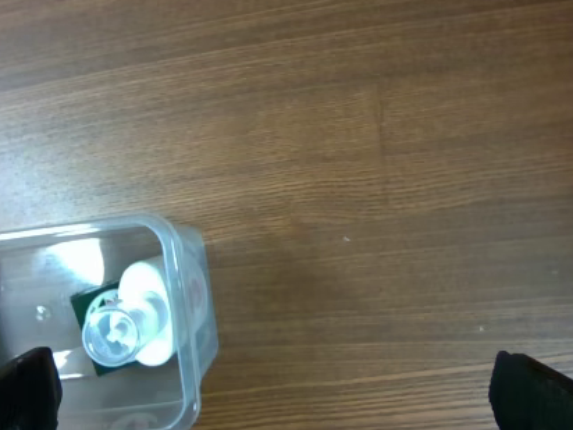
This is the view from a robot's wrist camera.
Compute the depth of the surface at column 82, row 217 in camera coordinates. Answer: It's 37.2 centimetres away.
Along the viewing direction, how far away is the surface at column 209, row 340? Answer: Estimated at 34.8 centimetres.
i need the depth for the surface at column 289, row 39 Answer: About 35.2 centimetres.
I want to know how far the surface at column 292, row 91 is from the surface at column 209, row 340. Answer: Around 20.3 centimetres.
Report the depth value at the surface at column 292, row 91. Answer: Somewhere near 35.2 centimetres.
